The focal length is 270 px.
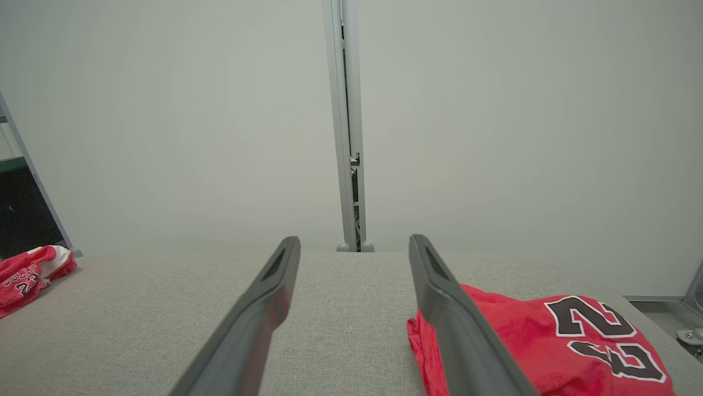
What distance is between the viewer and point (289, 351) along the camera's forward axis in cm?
28.8

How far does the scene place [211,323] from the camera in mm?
332

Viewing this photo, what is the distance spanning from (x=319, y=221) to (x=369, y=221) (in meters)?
0.14

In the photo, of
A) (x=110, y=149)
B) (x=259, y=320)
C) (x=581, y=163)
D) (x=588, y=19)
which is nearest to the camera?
(x=259, y=320)

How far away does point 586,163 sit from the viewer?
2.107ft

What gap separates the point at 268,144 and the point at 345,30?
335 millimetres

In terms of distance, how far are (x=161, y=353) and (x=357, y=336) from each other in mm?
217

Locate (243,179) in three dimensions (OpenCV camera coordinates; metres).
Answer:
(-0.299, -0.055, 0.764)

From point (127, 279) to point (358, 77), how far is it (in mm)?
618

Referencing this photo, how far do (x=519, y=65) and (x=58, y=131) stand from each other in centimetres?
126.2

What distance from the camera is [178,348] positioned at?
299 millimetres

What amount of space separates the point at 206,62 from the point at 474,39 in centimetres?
63.7

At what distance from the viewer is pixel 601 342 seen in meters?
0.24

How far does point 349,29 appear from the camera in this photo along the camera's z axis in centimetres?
62.3

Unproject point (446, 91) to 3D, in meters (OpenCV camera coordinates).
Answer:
(0.225, -0.253, 0.637)

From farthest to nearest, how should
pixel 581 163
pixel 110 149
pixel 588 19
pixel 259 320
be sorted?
pixel 110 149 > pixel 581 163 > pixel 588 19 > pixel 259 320

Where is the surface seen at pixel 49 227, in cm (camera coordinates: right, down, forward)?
(-158.0, 14.8, 136.2)

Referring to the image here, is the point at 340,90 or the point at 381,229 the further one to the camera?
the point at 381,229

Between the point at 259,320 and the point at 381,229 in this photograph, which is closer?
the point at 259,320

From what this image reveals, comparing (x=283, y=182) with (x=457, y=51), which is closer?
(x=457, y=51)

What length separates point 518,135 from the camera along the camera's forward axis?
64.6 cm

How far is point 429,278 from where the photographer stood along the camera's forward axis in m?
0.08

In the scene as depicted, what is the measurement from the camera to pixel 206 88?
0.69m
